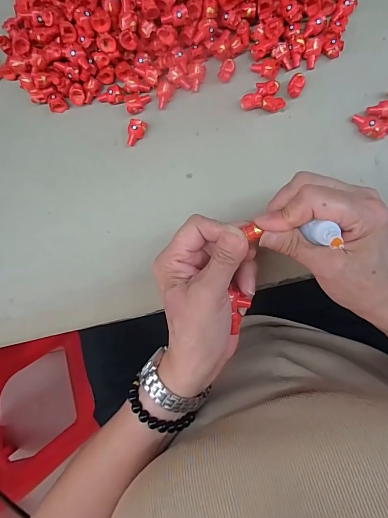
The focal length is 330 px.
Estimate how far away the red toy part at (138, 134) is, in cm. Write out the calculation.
Edge pixels: (133, 118), (133, 146)
Real size ≈ 2.8 cm
Size in pixels = 146 - 118 = 28 px
Depth = focal length * real size / size in pixels = 330 * 2.8 / 28 = 33.0 cm
